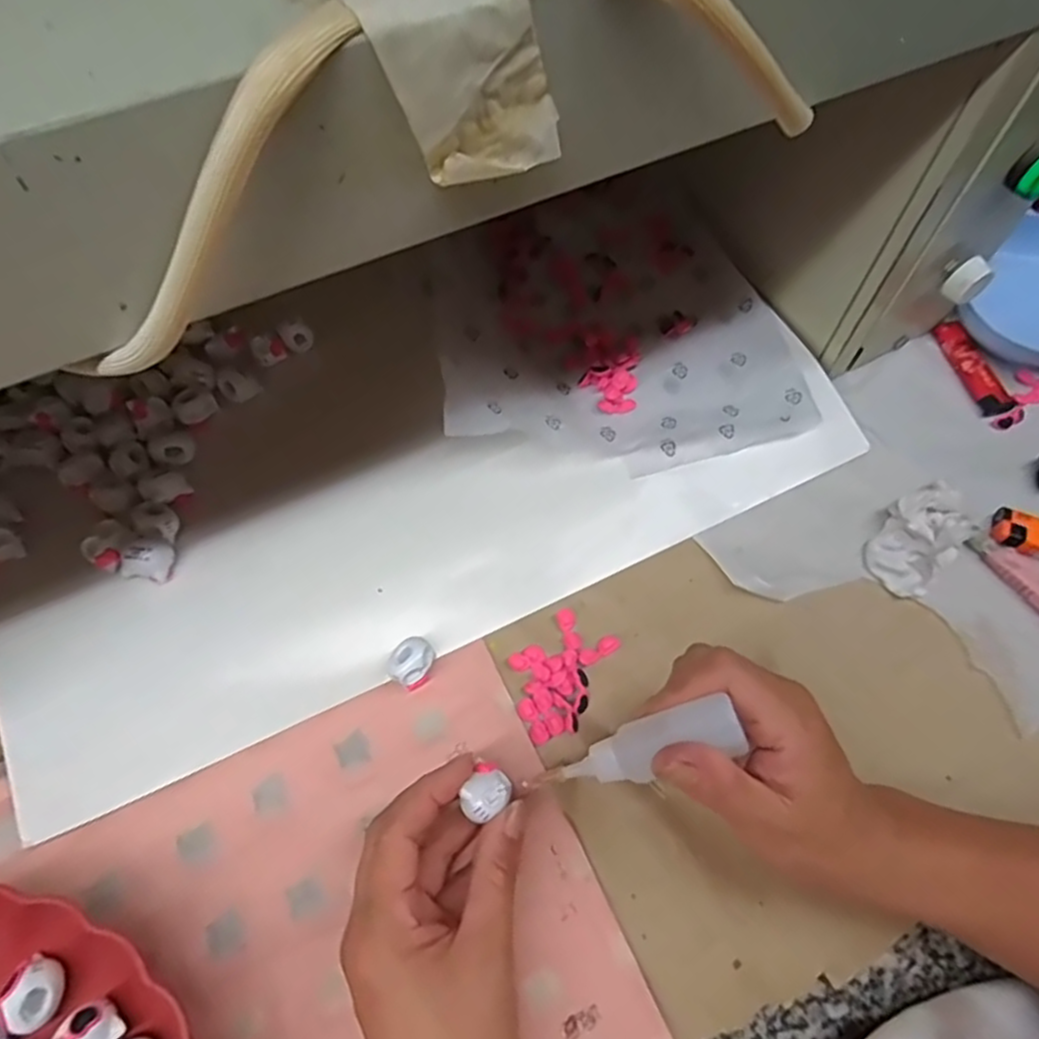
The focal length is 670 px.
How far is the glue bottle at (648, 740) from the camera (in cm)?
28.0
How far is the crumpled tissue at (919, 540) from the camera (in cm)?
38.7
